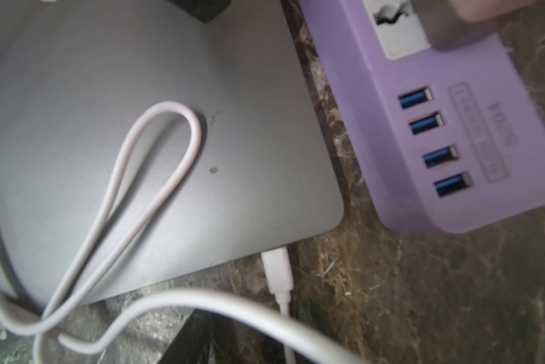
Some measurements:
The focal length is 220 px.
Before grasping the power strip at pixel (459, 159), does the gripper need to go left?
No
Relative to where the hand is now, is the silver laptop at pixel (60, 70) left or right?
Left
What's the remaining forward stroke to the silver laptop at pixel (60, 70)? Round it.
~0.05 meters
